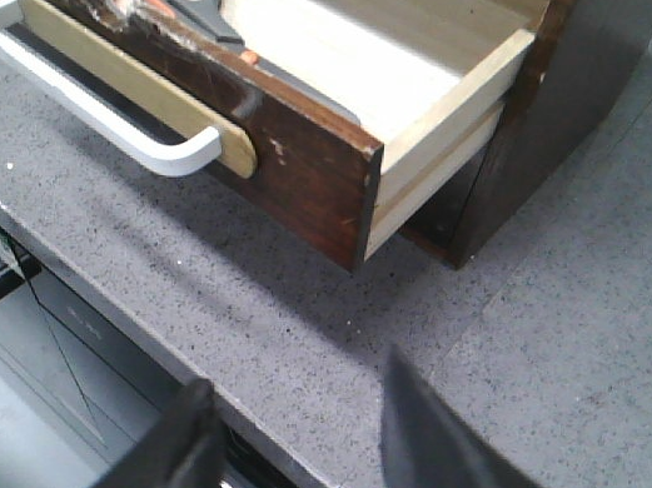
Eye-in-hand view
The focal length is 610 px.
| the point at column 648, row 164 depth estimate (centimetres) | 52.4 |
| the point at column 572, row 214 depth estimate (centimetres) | 47.8 |
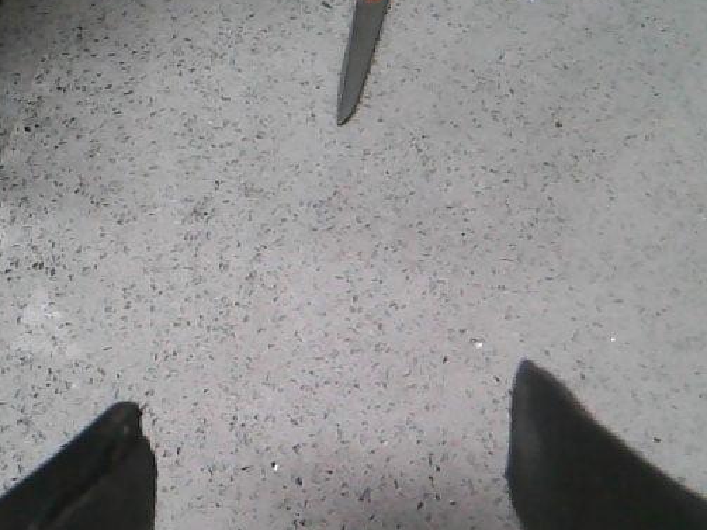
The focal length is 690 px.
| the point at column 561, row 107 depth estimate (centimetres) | 33.0 |
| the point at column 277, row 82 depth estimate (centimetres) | 31.5 |
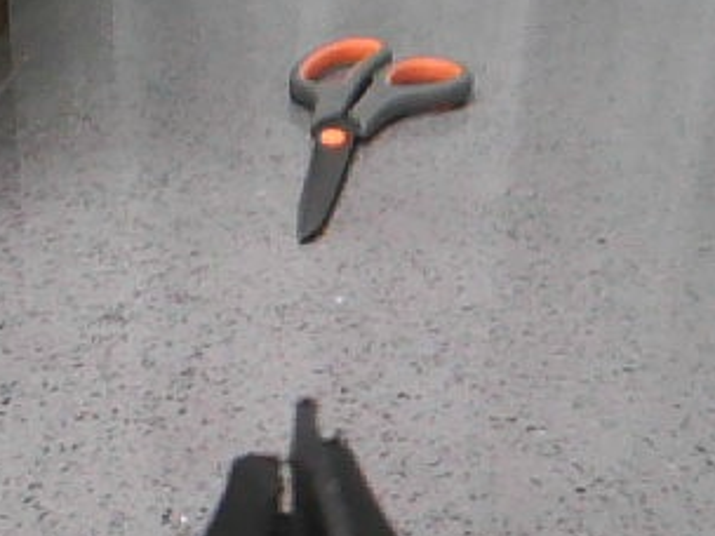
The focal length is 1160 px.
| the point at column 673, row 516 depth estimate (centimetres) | 27.0 |
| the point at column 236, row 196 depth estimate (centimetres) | 40.6 |
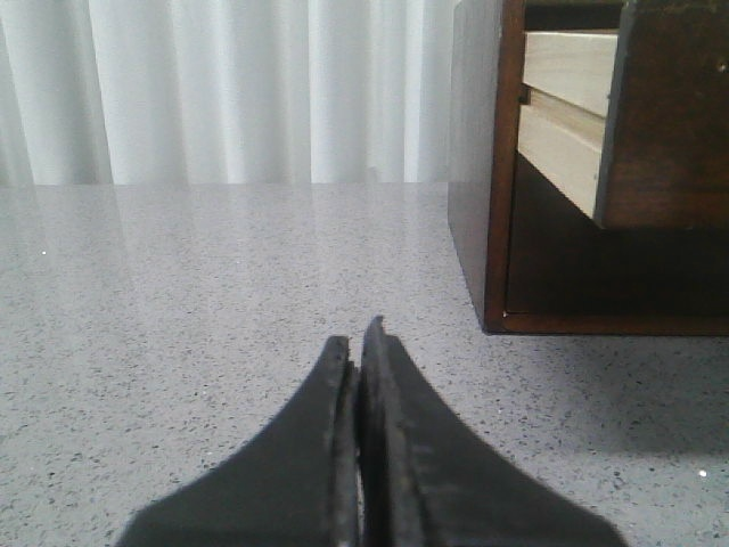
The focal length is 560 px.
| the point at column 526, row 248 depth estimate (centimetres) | 32.8 |
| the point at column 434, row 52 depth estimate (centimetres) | 70.2 |
